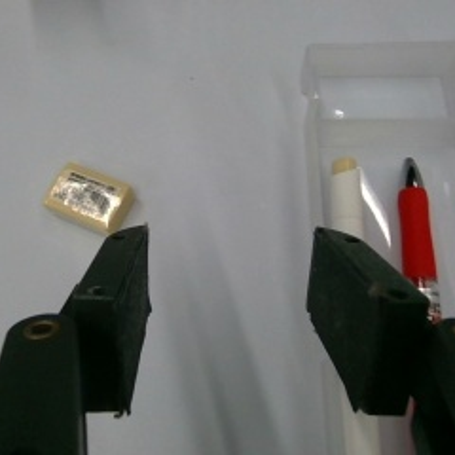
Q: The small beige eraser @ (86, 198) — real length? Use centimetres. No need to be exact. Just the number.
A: 3
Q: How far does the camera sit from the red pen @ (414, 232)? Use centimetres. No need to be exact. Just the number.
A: 16
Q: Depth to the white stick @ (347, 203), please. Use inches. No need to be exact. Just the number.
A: 6
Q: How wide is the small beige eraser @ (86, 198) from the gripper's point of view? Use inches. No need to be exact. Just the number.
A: 1
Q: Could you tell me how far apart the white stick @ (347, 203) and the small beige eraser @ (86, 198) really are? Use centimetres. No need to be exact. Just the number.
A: 11
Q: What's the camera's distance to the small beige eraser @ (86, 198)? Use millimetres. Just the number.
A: 176
